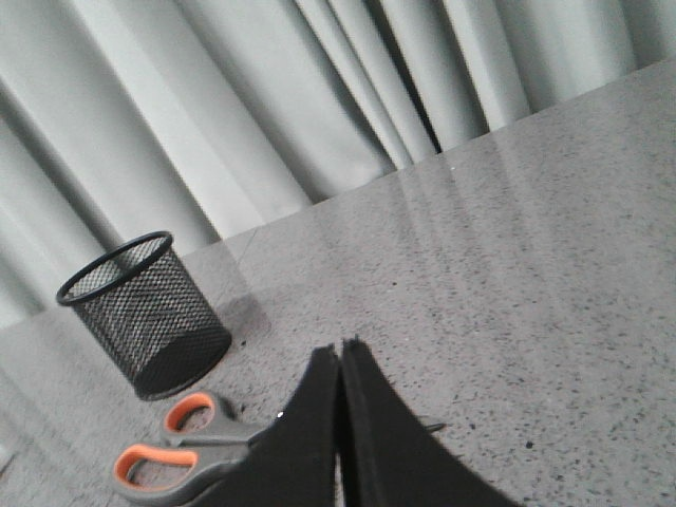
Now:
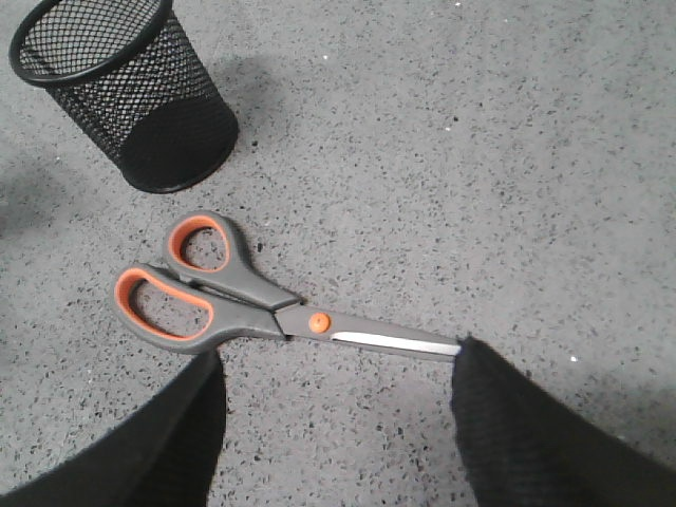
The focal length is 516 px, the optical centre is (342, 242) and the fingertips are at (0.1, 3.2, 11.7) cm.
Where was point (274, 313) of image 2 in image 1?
[250, 444]
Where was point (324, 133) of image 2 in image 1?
[297, 321]
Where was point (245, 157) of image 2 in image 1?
[235, 354]
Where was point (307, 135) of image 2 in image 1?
[284, 326]
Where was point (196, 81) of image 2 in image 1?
[195, 306]
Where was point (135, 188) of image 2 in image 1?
[145, 401]
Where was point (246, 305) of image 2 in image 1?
[225, 445]
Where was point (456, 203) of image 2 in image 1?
[400, 331]
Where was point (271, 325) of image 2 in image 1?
[246, 453]
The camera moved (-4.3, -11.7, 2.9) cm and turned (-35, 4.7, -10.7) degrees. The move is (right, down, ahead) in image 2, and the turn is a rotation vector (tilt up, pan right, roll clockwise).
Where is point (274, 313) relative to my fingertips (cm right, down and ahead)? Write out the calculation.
Same point in image 1: (250, 444)
Lens distortion: small
With the camera's turn undone = (250, 444) rotated by (35, -4.7, 10.7) degrees = (203, 95)
Parallax in y = 95 - 313 = -218 px
Pixels from centre = 95 - 242 = -147 px
Depth = (focal length * move down - pixels from centre * move ahead) / parallax = (516 * (-11.7) - (-147) * 2.9) / (-218) = (-6037.2 - (-426.3)) / (-218) = -5610.9 / (-218) = 25.7 cm
Right of the camera = (x - centre x) * depth / focal length = (274 - 342) * 25.7 / 516 = -3.4 cm
Down from the camera = (y - centre y) * depth / focal length = (313 - 242) * 25.7 / 516 = 3.5 cm
From the fingertips = (right, down, depth) - fingertips = (-3.4, 3.5, 25.7) - (0.1, 3.2, 11.7) = (-3.5, 0.3, 14.0) cm
Between the fingers? no
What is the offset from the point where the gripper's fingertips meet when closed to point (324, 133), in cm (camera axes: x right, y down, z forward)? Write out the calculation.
Same point in image 1: (297, 321)
Lens distortion: small
With the camera's turn undone = (297, 321) rotated by (35, -4.7, 10.7) degrees = (263, -28)
Parallax in y = -28 - 133 = -161 px
Pixels from centre = -28 - 242 = -270 px
Depth = (focal length * move down - pixels from centre * move ahead) / parallax = (516 * (-11.7) - (-270) * 2.9) / (-161) = (-6037.2 - (-783)) / (-161) = -5254.2 / (-161) = 32.6 cm
Right of the camera = (x - centre x) * depth / focal length = (324 - 342) * 32.6 / 516 = -1.1 cm
Down from the camera = (y - centre y) * depth / focal length = (133 - 242) * 32.6 / 516 = -6.9 cm
From the fingertips = (right, down, depth) - fingertips = (-1.1, -6.9, 32.6) - (0.1, 3.2, 11.7) = (-1.2, -10.1, 20.9) cm
Between the fingers? no
